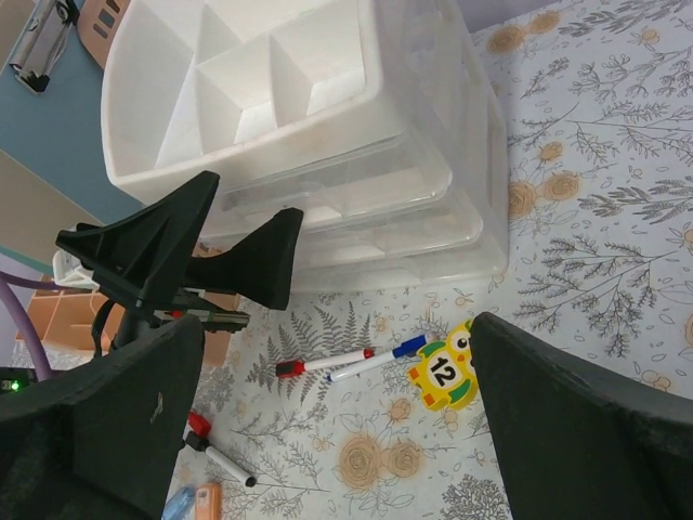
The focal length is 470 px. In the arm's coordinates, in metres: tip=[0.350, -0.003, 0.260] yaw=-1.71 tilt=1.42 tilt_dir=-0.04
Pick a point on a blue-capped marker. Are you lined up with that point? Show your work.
Blue-capped marker: pixel (406, 349)
Where the gripper would land if lowered vertically: (527, 437)
Error right in the image ≈ -0.084 m
Error up in the image ≈ 0.079 m
Image right, in the arm's axes = (cos(yaw), sin(yaw)) = (cos(-1.71), sin(-1.71)) = (-0.139, -0.990)
Image up, in the arm's axes = (-sin(yaw), cos(yaw)) = (0.990, -0.139)
Move = error right × image right + error up × image up = -0.084 × (-0.139, -0.990) + 0.079 × (0.990, -0.139) = (0.090, 0.072) m
Target = tip + move = (0.350, -0.003) + (0.090, 0.072) = (0.440, 0.069) m
Length of the move = √(0.090² + 0.072²) = 0.115 m
Lined up (within 0.02 m)? 0.115 ≥ 0.02, so no
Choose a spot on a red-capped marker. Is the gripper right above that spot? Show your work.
Red-capped marker: pixel (291, 368)
Where the gripper would land if lowered vertically: (527, 437)
Error right in the image ≈ -0.207 m
Error up in the image ≈ 0.082 m
Image right, in the arm's axes = (cos(yaw), sin(yaw)) = (cos(-1.71), sin(-1.71)) = (-0.139, -0.990)
Image up, in the arm's axes = (-sin(yaw), cos(yaw)) = (0.990, -0.139)
Move = error right × image right + error up × image up = -0.207 × (-0.139, -0.990) + 0.082 × (0.990, -0.139) = (0.110, 0.194) m
Target = tip + move = (0.350, -0.003) + (0.110, 0.194) = (0.460, 0.191) m
Length of the move = √(0.110² + 0.194²) = 0.223 m
Lined up (within 0.02 m)? 0.223 ≥ 0.02, so no
